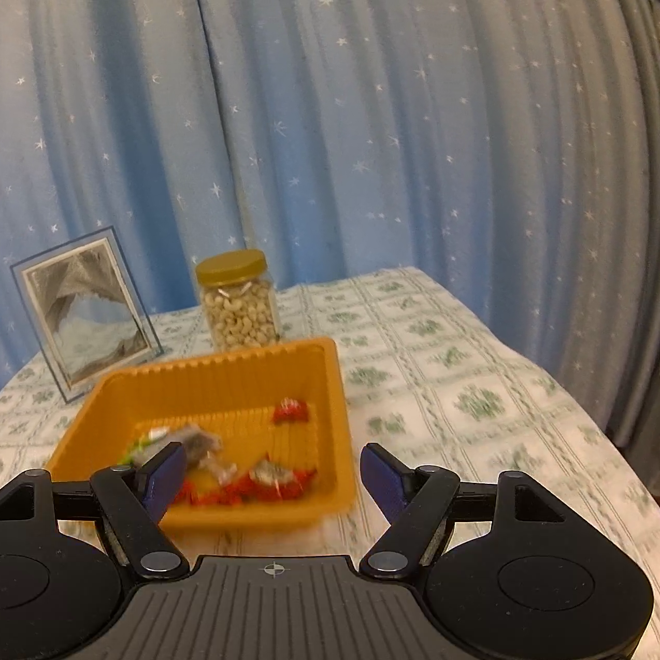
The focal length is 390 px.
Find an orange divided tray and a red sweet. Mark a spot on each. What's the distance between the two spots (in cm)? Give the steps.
Orange divided tray: pixel (229, 395), depth ≈ 41.9 cm
Red sweet: pixel (290, 411), depth ≈ 38.8 cm
Difference in the image plane ≈ 6.6 cm
Depth difference = 41.9 - 38.8 = 3.1 cm
Straight-line distance = √(difference in the image plane² + depth difference²) = √(6.6² + 3.1²) = 7.3 cm
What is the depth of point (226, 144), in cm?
65.2
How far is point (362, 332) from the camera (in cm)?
53.5
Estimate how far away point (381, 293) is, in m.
0.64
